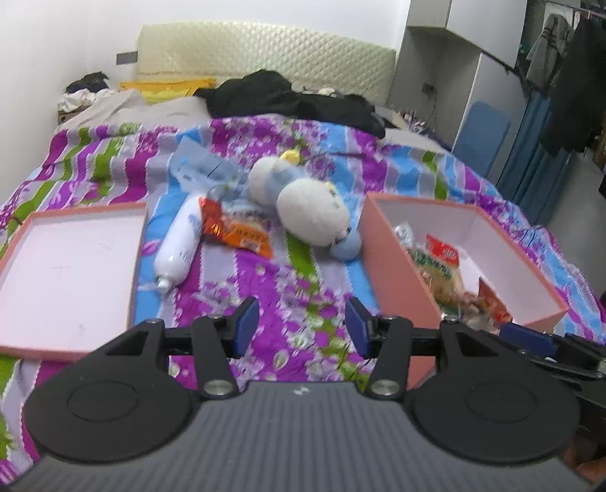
Relative to the camera, point x=475, y=354 sits at a depth of 0.08 m.
Relative to the camera, point x=148, y=221 sits at a depth of 0.52 m.
Relative to the camera, point x=419, y=28 sits at a depth of 1.50 m.
Relative to the camera, point x=534, y=127 sits at a depth of 1.64 m.
Relative to the camera, point x=392, y=150 sits at a depth of 0.82 m.
Relative to the camera, point x=221, y=385 sits at a depth of 0.06 m.
